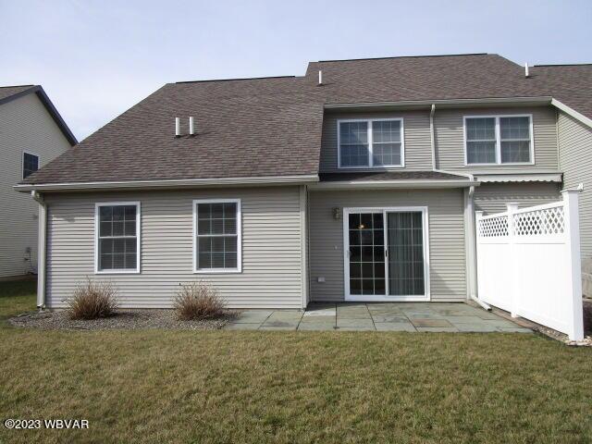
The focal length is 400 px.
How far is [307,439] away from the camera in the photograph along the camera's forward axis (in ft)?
10.7

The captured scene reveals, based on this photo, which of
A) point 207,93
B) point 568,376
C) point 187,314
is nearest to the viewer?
point 568,376

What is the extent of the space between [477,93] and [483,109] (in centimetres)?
45

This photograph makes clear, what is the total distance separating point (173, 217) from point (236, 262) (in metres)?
1.81

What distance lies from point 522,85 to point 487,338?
332 inches

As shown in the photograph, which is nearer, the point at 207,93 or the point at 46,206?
the point at 46,206

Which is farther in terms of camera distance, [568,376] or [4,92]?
[4,92]

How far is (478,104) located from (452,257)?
4.25 metres

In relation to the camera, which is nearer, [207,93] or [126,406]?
[126,406]

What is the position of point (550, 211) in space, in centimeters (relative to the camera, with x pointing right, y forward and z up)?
(395, 616, 16)

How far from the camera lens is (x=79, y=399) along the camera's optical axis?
13.4 feet

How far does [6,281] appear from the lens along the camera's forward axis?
1523 cm

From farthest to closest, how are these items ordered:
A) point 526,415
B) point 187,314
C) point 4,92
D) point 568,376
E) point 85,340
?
1. point 4,92
2. point 187,314
3. point 85,340
4. point 568,376
5. point 526,415

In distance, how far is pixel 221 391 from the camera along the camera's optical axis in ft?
13.8

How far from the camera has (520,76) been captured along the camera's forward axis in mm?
12133

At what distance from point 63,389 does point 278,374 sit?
92.6 inches

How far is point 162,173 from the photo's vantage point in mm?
9109

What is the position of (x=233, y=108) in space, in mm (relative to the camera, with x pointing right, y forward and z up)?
(-1903, 12109, 3453)

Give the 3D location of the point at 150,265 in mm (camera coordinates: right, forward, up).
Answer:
(-3382, 9227, -1020)

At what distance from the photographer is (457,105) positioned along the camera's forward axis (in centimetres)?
1068

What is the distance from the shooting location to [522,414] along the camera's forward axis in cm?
361

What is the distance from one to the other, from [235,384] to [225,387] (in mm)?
118

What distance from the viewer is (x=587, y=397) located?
13.0 ft
